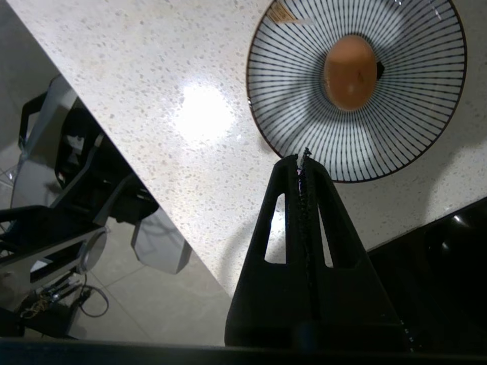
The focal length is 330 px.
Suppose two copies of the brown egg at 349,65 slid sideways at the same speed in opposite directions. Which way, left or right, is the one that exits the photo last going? left
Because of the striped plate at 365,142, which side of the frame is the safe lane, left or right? left
